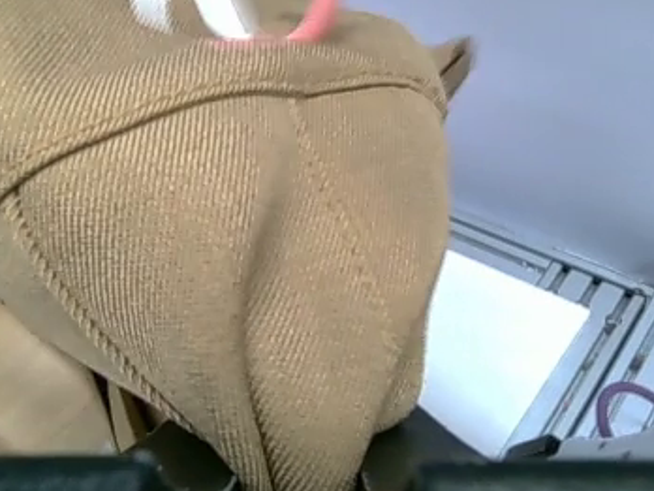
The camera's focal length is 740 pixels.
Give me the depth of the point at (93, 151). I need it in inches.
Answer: 3.2 in
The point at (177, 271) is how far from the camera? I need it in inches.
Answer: 3.2 in
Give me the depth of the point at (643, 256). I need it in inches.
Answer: 26.3 in
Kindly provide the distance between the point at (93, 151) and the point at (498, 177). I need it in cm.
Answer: 66.3 cm
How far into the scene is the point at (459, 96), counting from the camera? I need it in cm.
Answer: 67.2 cm
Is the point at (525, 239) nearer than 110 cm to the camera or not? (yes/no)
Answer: Yes
